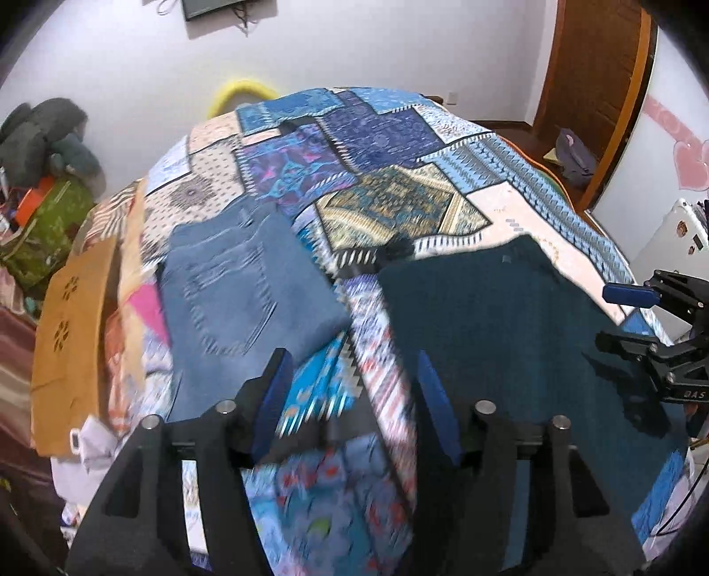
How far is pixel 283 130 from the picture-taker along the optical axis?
520 millimetres

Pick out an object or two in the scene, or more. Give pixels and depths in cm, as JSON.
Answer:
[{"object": "patterned bedspread", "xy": [399, 208], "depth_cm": 35.5}, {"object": "pants", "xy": [496, 336], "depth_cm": 19.5}]

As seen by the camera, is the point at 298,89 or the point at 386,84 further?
the point at 386,84

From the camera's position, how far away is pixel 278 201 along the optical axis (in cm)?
45.1

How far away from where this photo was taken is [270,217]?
335mm

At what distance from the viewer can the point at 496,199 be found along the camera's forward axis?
0.379 metres

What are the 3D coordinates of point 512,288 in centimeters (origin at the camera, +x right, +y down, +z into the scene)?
(14.4, 0.3, 21.9)

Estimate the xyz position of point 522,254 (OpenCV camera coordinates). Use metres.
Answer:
(0.167, -0.030, 0.235)

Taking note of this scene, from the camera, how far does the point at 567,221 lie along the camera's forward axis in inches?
13.01

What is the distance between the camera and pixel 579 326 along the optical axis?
7.20 inches

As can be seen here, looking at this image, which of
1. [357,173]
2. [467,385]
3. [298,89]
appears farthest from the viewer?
[298,89]

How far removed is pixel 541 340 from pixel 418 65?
1637mm

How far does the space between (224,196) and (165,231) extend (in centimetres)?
14.0

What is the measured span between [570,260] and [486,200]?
165 mm

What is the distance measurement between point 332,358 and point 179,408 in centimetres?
19.0

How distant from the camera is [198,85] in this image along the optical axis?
2.817ft

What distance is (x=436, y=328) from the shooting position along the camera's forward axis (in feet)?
0.688

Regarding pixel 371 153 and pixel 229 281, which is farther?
pixel 371 153
